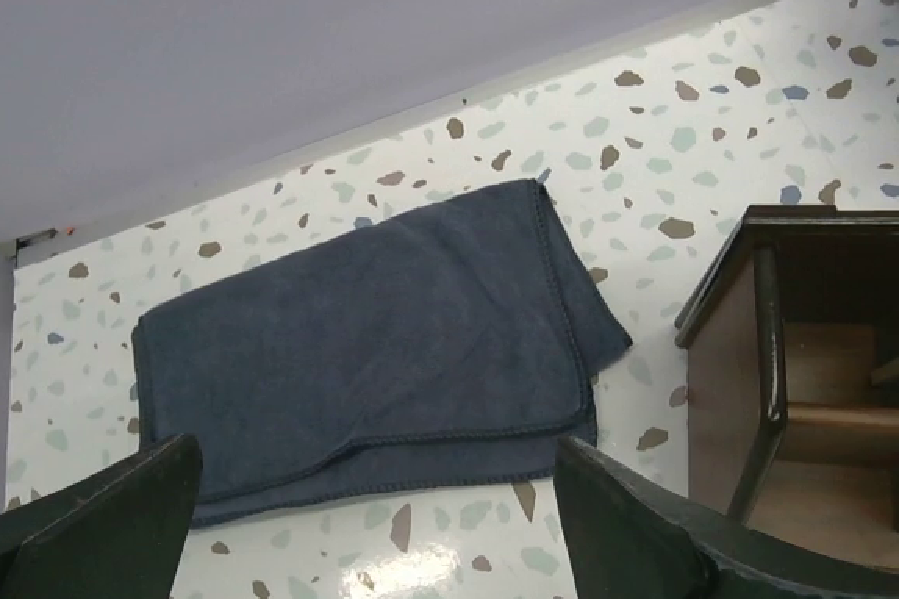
How far is the dark blue folded cloth @ (368,358) displaced sideways from the gripper fingers? [meters] Answer: left by 0.016 m
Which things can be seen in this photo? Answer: A folded cloth, a brown wooden box-like object with compartments, and two dark gripper fingers are in view.
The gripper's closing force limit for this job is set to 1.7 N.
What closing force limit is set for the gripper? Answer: 1.7 N
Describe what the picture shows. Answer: A folded dark blue-grey cloth lies on a white speckled surface between two black gripper fingers, with a brown wooden compartmented object on the right.
From where this photo was taken, how far away is the dark blue folded cloth @ (368,358)? [meters] Answer: about 0.388 m
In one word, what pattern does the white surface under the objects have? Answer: Terrazzo
